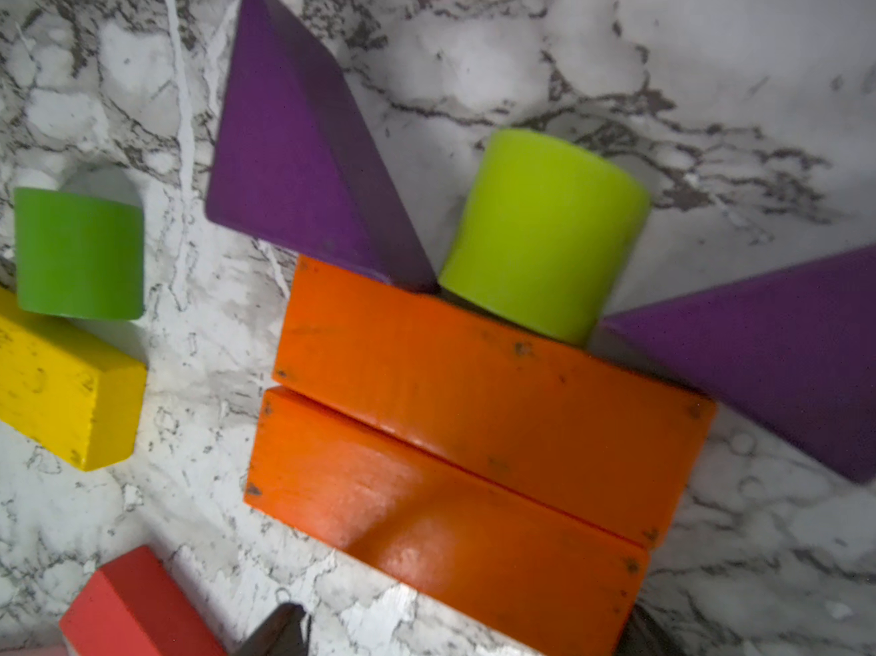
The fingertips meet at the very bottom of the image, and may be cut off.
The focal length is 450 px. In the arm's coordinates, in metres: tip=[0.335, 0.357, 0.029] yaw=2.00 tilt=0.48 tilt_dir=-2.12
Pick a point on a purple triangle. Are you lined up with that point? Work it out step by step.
Purple triangle: pixel (833, 344)
Where the gripper would land: (465, 636)
Error right in the picture ≈ 0.055 m
Error up in the picture ≈ 0.058 m
Picture right, in the arm's axes = (cos(yaw), sin(yaw)) = (cos(2.00), sin(2.00)) = (-0.416, 0.909)
Picture up, in the arm's axes = (-sin(yaw), cos(yaw)) = (-0.909, -0.416)
Move = error right · picture right + error up · picture up = 0.055 · (-0.416, 0.909) + 0.058 · (-0.909, -0.416) = (-0.076, 0.026) m
New position = tip + move = (0.335, 0.357) + (-0.076, 0.026) = (0.259, 0.383) m
Length of the move = √((-0.076)² + 0.026²) = 0.080 m
Lined up (within 0.02 m)? 0.080 ≥ 0.02, so no
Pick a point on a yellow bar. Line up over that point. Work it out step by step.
Yellow bar: pixel (38, 371)
Where the gripper would land: (465, 636)
Error right in the picture ≈ -0.123 m
Error up in the picture ≈ 0.051 m
Picture right, in the arm's axes = (cos(yaw), sin(yaw)) = (cos(2.00), sin(2.00)) = (-0.416, 0.909)
Picture up, in the arm's axes = (-sin(yaw), cos(yaw)) = (-0.909, -0.416)
Move = error right · picture right + error up · picture up = -0.123 · (-0.416, 0.909) + 0.051 · (-0.909, -0.416) = (0.005, -0.133) m
New position = tip + move = (0.335, 0.357) + (0.005, -0.133) = (0.340, 0.224) m
Length of the move = √(0.005² + (-0.133)²) = 0.133 m
Already lined up (within 0.02 m)? 0.133 ≥ 0.02, so no
